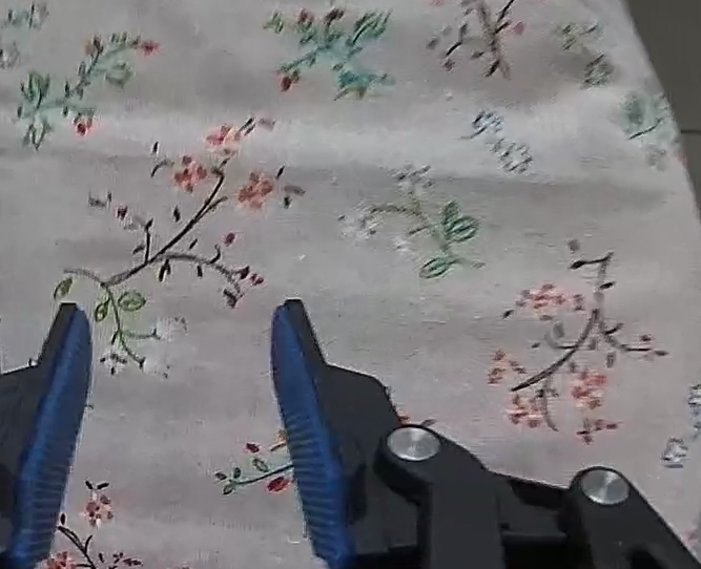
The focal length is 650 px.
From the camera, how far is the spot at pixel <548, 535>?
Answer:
0.080 m.
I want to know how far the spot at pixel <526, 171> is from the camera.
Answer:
0.187 m.
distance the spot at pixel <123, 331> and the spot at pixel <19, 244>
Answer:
0.044 m.
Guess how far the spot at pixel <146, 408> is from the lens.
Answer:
0.175 m.
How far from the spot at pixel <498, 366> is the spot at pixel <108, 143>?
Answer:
0.134 m.
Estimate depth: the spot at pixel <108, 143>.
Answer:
0.185 m.
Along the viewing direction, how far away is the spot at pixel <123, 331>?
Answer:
0.178 m.
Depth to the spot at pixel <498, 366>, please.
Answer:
0.178 m.
